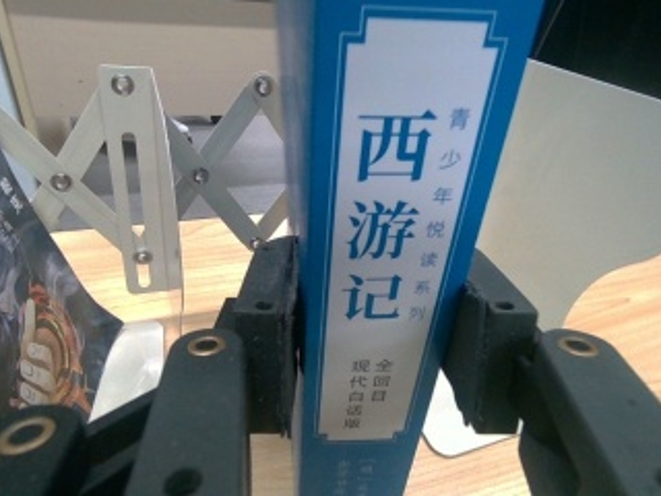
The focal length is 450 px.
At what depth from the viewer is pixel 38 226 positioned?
0.21 metres

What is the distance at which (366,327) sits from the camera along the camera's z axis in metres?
0.09

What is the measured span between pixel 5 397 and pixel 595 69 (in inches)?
61.44

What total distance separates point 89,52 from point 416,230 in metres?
1.39

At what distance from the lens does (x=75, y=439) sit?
0.06m

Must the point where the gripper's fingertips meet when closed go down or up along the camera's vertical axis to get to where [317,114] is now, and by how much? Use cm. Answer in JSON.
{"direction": "up", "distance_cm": 2.6}

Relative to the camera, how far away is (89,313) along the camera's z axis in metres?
0.24

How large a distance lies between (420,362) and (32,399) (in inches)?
6.70

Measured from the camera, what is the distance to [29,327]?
188 mm

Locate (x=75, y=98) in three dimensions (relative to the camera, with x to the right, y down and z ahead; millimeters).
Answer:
(-719, -422, 1233)

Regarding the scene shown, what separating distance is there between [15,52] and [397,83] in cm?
141.6

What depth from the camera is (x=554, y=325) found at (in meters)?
0.26

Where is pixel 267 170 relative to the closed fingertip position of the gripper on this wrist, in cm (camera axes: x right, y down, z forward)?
(-26.8, -32.8, 173.6)

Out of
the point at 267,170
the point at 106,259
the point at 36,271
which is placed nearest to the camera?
the point at 36,271

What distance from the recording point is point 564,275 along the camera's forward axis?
251 millimetres

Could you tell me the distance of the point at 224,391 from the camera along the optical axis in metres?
0.06

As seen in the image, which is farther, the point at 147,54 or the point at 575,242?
the point at 147,54

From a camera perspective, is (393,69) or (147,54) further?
(147,54)

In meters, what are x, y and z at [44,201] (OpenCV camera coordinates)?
(-0.145, -0.024, 0.221)

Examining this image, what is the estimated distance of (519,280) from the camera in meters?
0.28

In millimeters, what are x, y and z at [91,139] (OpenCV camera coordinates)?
(-117, -53, 215)

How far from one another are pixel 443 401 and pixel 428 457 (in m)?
0.04

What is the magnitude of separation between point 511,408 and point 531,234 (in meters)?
0.21

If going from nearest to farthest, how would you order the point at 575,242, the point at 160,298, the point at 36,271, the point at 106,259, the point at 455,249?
the point at 455,249 < the point at 36,271 < the point at 575,242 < the point at 160,298 < the point at 106,259

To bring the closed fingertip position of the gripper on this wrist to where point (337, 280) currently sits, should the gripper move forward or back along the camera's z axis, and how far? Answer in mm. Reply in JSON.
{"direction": "back", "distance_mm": 35}

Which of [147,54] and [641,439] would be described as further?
[147,54]

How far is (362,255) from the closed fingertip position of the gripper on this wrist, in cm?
3.8
